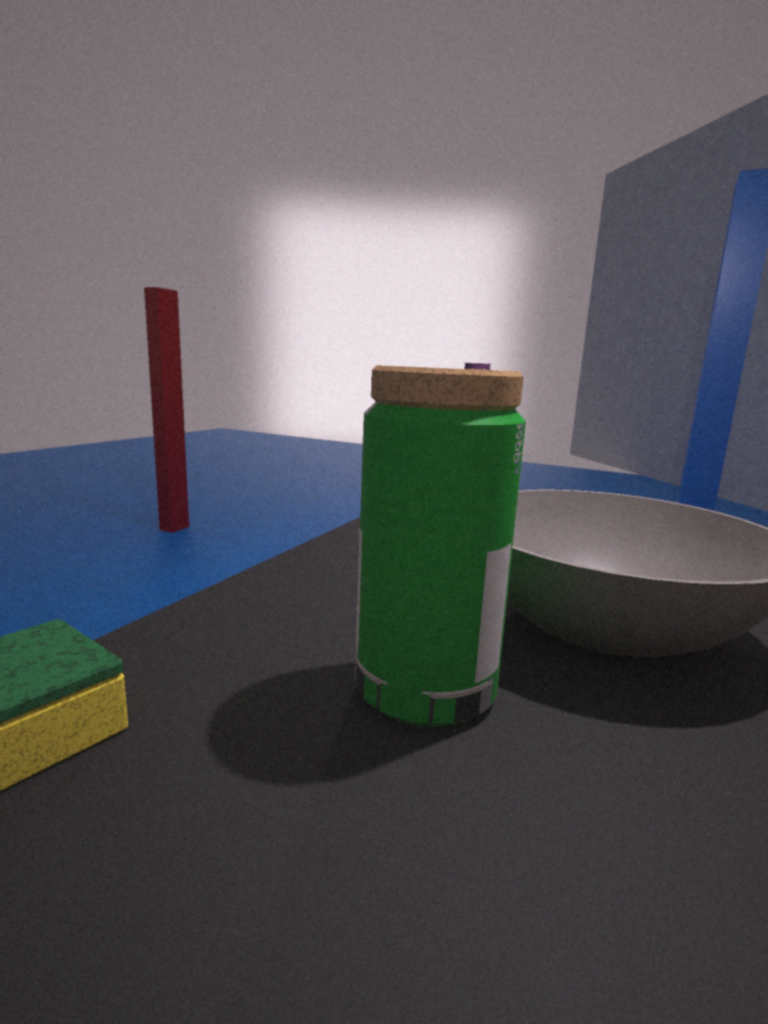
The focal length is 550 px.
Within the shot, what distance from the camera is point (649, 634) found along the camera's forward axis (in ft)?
0.885

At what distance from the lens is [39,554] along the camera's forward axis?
2208 mm

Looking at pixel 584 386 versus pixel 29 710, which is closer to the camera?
pixel 29 710

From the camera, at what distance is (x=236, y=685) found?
0.888ft

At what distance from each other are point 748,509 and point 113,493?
3889mm

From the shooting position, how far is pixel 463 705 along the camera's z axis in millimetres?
239

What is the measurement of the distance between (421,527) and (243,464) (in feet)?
13.840

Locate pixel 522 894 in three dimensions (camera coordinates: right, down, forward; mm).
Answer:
(42, 117, 169)

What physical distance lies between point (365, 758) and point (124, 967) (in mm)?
102

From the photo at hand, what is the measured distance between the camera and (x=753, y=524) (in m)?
0.353

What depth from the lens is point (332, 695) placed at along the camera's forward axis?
26.6 cm

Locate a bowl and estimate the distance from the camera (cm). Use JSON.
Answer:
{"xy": [642, 550], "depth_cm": 40.7}

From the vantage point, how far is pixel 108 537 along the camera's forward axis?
2447 millimetres

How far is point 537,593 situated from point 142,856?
202 mm

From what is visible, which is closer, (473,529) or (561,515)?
(473,529)

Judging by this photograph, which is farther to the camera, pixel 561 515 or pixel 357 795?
pixel 561 515

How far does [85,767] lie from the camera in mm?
213

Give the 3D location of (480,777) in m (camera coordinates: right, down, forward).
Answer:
(0.038, 0.104, 0.217)
